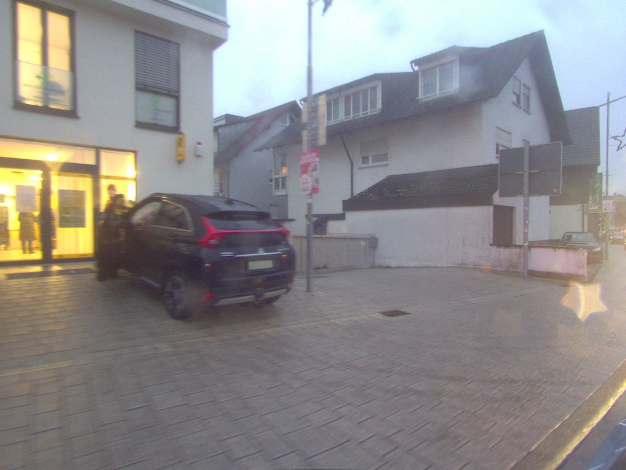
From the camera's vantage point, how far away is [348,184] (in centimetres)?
2163

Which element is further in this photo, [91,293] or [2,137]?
[2,137]

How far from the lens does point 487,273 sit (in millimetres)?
11828

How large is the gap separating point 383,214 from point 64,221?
36.1ft

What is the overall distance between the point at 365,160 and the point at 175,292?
16.8 metres

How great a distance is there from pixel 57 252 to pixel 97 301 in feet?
15.2

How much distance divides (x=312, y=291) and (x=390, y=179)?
1215 cm

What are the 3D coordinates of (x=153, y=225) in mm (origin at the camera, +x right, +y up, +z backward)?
(-2550, 153, -6252)

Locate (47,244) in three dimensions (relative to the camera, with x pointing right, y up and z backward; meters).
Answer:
(-6.22, -0.23, -9.21)

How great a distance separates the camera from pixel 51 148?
924 centimetres

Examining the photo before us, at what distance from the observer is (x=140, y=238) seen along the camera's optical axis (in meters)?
6.62

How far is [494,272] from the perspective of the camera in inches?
487

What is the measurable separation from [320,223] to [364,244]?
306 cm

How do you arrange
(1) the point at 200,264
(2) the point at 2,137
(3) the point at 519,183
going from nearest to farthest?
(1) the point at 200,264 < (2) the point at 2,137 < (3) the point at 519,183

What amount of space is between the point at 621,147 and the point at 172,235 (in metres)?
23.6

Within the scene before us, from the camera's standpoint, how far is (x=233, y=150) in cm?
2887

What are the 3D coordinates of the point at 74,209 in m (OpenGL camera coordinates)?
(-5.79, 0.59, -9.56)

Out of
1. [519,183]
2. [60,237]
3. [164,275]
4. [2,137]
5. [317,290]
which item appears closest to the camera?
[164,275]

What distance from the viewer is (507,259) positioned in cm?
1266

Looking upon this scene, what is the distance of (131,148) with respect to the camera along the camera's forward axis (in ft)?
33.4

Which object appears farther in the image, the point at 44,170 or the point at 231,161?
the point at 231,161

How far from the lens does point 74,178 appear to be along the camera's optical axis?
968 centimetres

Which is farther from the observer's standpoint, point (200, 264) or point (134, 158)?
point (134, 158)
